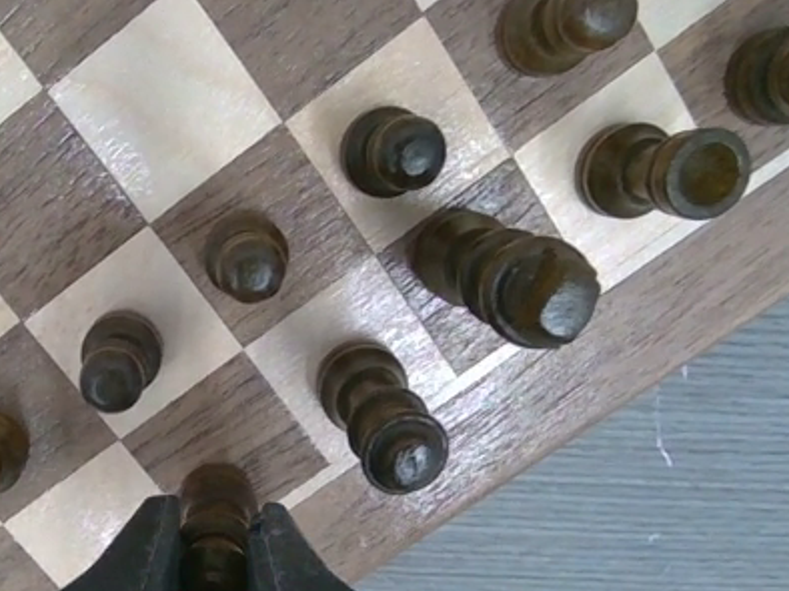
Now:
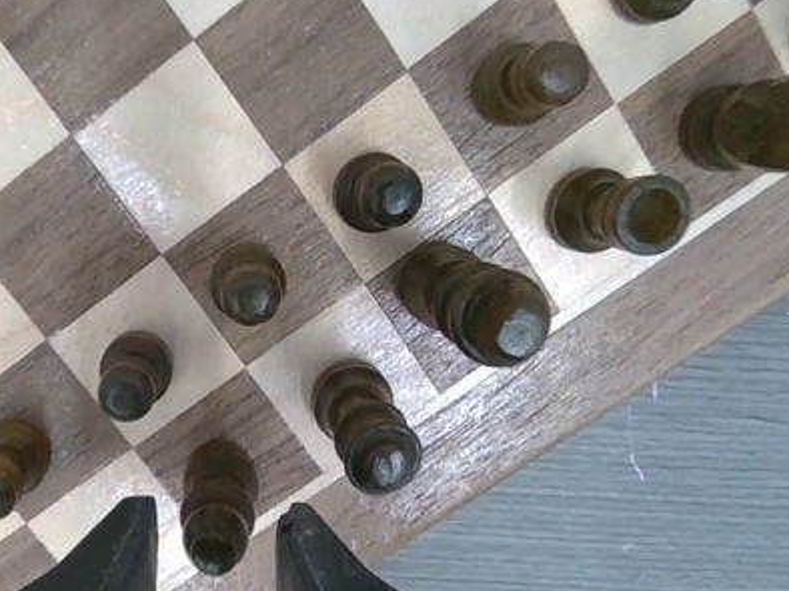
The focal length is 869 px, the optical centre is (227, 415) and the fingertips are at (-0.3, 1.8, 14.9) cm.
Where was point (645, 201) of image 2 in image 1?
[699, 157]
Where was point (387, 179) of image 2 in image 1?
[406, 134]
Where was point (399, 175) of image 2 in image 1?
[420, 130]
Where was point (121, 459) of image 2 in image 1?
[106, 453]
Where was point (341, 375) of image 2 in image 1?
[350, 357]
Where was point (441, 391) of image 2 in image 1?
[459, 374]
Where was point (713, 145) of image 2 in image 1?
[768, 95]
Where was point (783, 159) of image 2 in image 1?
out of view
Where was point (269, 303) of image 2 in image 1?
[272, 277]
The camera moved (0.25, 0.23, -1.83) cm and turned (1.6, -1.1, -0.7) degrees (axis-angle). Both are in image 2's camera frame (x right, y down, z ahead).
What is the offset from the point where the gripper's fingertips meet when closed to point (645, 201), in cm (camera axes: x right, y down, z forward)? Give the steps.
In image 1: (699, 157)
Lens distortion: small
Corrected for the turn = (699, 157) rotated by (-1.6, 1.1, 0.7) degrees = (720, 186)
Parallax in x = 720 - 645 = 75 px
Pixels from centre = 720 - 227 = 493 px
Depth = (focal length * move right - pixels from centre * move ahead) / parallax = (869 * 0.25 - 493 * (-1.83)) / 75 = (217.25 - (-902.19)) / 75 = 1119.44 / 75 = 14.9 cm
Right of the camera = (x - centre x) * depth / focal length = (645 - 227) * 14.9 / 869 = 7.2 cm
Down from the camera = (y - centre y) * depth / focal length = (201 - 415) * 14.9 / 869 = -3.7 cm
From the fingertips = (right, down, depth) - fingertips = (7.2, -3.7, 14.9) - (-0.3, 1.8, 14.9) = (7.5, -5.5, 0.0) cm
Would the fingertips close on that exact spot? no
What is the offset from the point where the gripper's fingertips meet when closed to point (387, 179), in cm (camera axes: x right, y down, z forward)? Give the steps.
In image 1: (406, 134)
Lens distortion: small
Corrected for the turn = (406, 134) rotated by (-1.6, 1.1, 0.7) degrees = (425, 162)
Parallax in x = 425 - 387 = 38 px
Pixels from centre = 425 - 227 = 198 px
Depth = (focal length * move right - pixels from centre * move ahead) / parallax = (869 * 0.25 - 198 * (-1.83)) / 38 = (217.25 - (-362.34)) / 38 = 579.59 / 38 = 15.3 cm
Right of the camera = (x - centre x) * depth / focal length = (387 - 227) * 15.3 / 869 = 2.8 cm
Down from the camera = (y - centre y) * depth / focal length = (179 - 415) * 15.3 / 869 = -4.2 cm
From the fingertips = (right, down, depth) - fingertips = (2.8, -4.2, 15.3) - (-0.3, 1.8, 14.9) = (3.1, -6.0, 0.4) cm
Would the fingertips close on that exact spot? no
